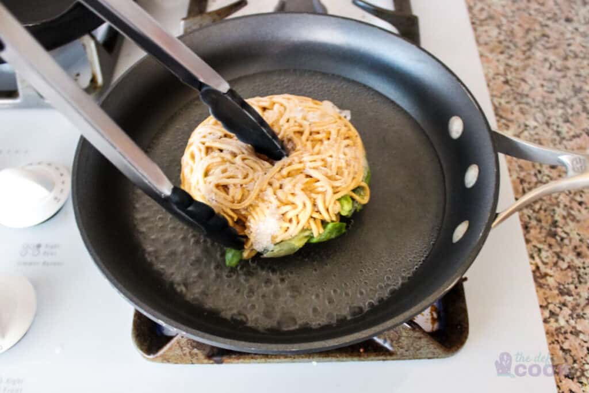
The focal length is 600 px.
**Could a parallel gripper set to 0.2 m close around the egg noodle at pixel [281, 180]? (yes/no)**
yes

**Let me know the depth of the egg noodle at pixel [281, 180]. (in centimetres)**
about 42.4 cm

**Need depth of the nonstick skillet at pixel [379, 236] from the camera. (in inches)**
about 17.4 in

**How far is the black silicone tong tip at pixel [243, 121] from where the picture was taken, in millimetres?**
about 398 mm

